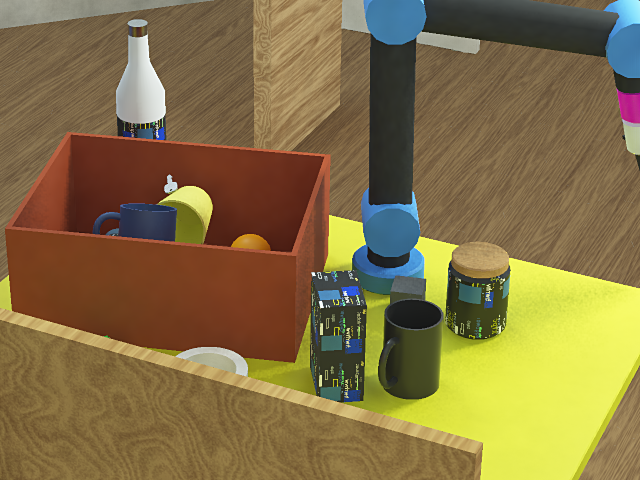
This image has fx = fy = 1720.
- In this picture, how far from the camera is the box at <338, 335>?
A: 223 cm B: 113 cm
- A
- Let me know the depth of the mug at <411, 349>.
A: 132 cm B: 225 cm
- B
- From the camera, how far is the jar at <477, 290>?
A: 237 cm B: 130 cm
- A
